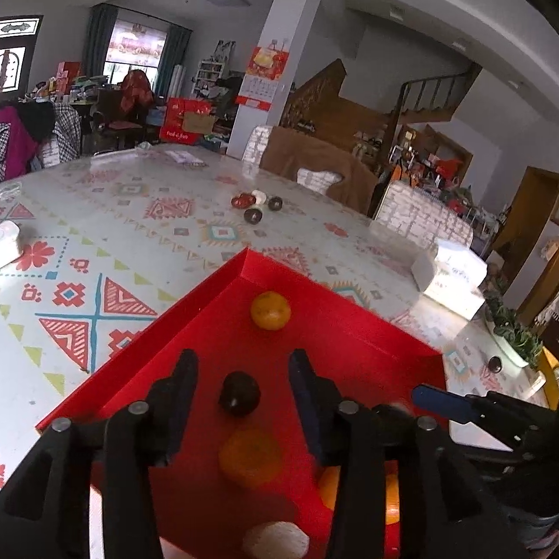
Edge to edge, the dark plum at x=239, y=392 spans 1.0 inches.
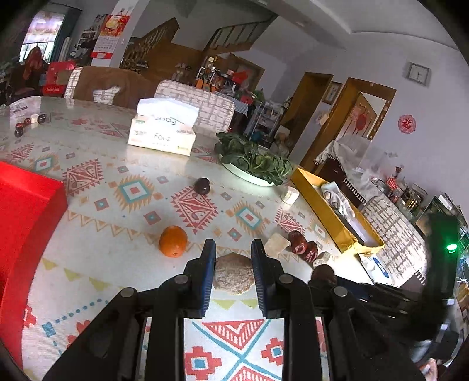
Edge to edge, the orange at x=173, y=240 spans 1.1 inches.
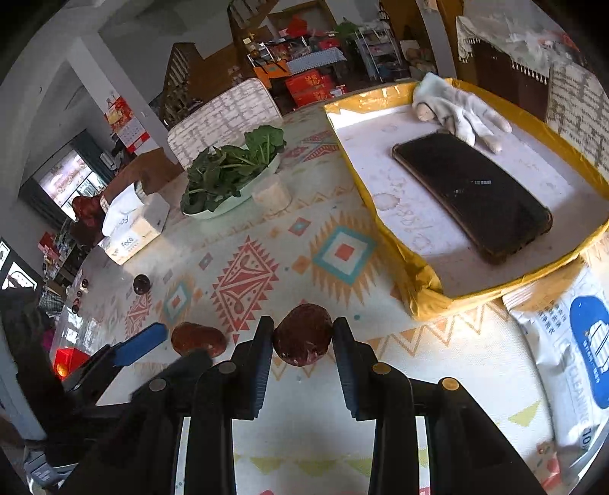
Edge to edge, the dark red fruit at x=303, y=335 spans 1.3 inches.
